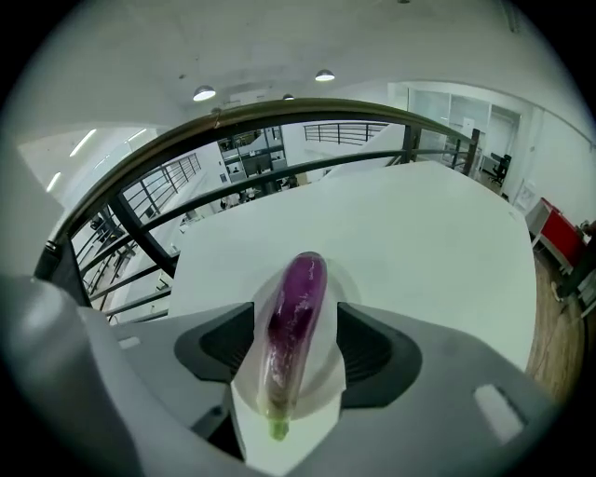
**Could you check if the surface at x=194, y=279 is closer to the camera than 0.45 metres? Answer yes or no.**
yes

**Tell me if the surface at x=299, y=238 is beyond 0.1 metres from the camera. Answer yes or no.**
yes

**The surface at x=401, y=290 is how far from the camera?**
roughly 0.15 metres

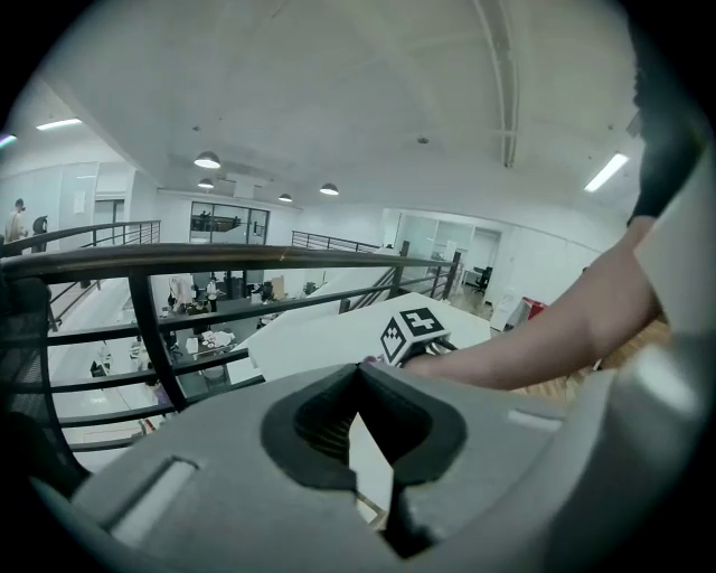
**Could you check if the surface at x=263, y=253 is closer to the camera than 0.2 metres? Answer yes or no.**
no

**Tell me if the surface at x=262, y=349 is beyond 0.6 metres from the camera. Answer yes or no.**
no

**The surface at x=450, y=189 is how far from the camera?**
roughly 3.47 metres

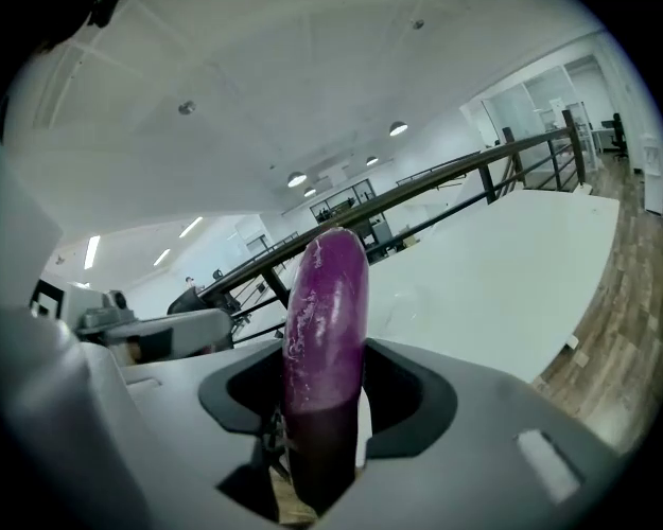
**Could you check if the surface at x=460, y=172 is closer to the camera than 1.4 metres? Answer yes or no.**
yes

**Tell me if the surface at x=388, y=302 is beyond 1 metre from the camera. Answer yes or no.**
no

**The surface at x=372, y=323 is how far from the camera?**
roughly 0.39 metres

